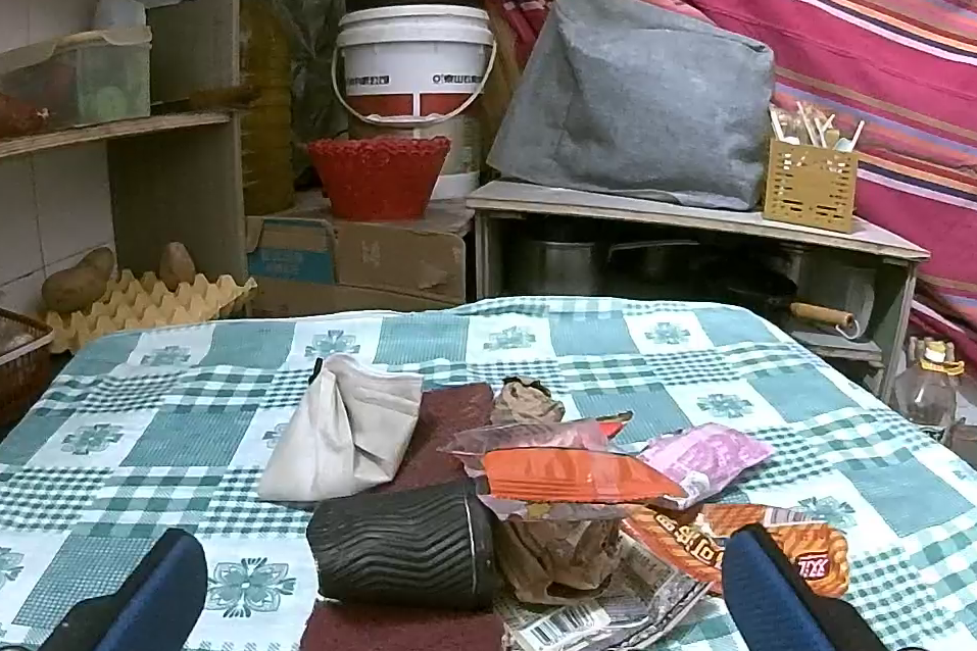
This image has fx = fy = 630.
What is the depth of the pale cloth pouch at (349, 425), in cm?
35.5
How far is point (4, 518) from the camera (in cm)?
30.8
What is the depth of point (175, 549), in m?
0.096
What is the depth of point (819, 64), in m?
1.038
